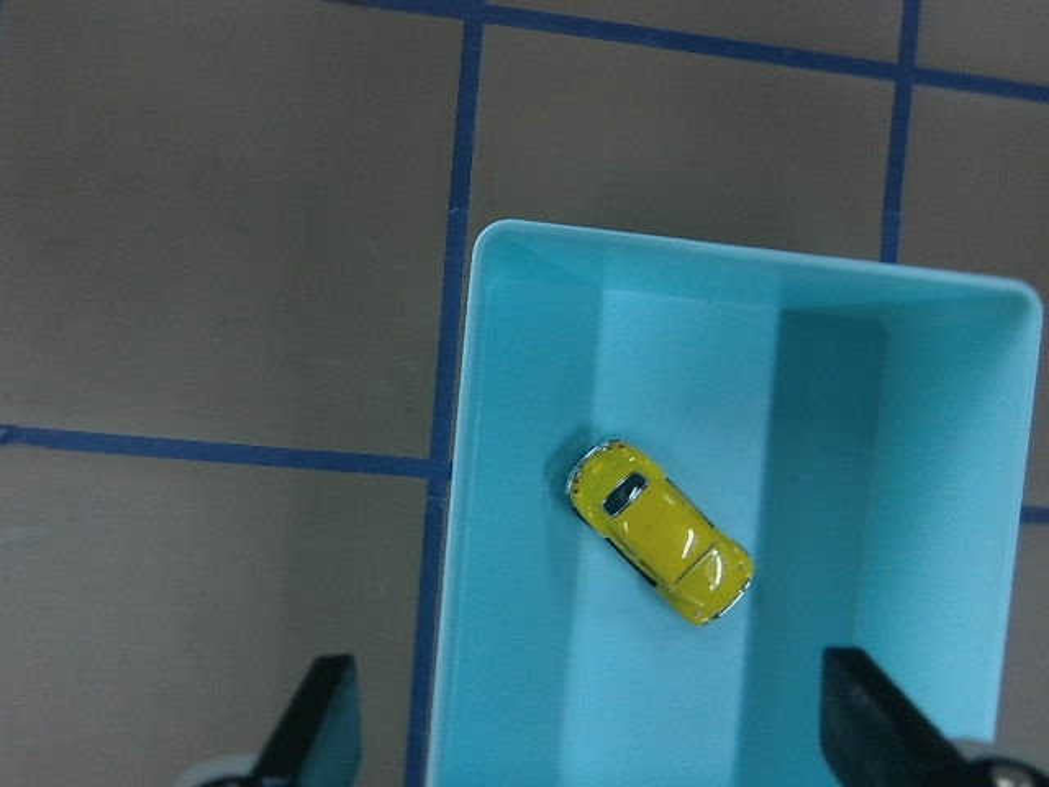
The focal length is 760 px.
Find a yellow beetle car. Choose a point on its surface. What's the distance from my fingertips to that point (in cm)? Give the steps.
Where the fingertips would meet: at (583, 668), depth ≈ 16.0 cm
Yellow beetle car: at (620, 492), depth ≈ 37.5 cm
Forward = object depth - fingertip depth = 37.5 - 16.0 = 21.5 cm
Right of the fingertips ≈ 3.4 cm
Down from the fingertips ≈ -0.9 cm
Total distance = sqrt(forward^2 + right^2 + down^2) = sqrt(21.5^2 + 3.4^2 + (-0.9)^2) = 21.8 cm
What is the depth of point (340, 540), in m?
0.40
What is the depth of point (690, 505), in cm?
38.3
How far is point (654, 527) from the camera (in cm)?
37.2
